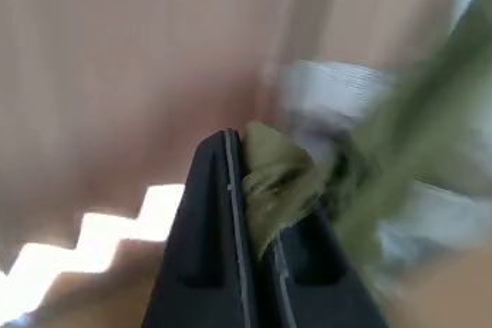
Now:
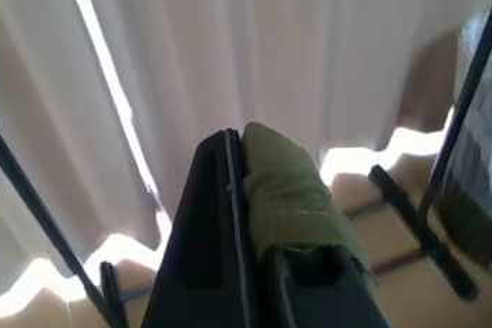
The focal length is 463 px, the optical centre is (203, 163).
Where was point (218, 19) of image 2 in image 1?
[27, 61]
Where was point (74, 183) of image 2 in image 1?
out of view
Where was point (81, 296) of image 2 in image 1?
out of view
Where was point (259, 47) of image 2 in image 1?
[76, 90]
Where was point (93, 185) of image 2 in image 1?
out of view
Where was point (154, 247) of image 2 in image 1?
out of view
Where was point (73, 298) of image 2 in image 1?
out of view
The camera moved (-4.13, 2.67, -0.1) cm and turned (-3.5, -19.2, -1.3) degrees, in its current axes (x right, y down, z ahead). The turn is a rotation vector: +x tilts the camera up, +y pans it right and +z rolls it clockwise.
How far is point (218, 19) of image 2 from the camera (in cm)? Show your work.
Same point in image 1: (27, 61)
Lens distortion: small
Corrected for the turn = (27, 61) rotated by (3.5, 19.2, 1.3) degrees = (191, 36)
Disparity in x = 191 - 218 = -27 px
Pixels from centre = 191 - 203 = -12 px
Depth = (focal length * move right - pixels from centre * move ahead) / disparity = (463 * (-4.13) - (-12) * (-0.1)) / (-27) = (-1912.19 - 1.2) / (-27) = -1913.39 / (-27) = 70.9 cm
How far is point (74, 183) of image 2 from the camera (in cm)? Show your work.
Same point in image 1: out of view, so can't triangulate
Depth by eye ~ 91.5 cm
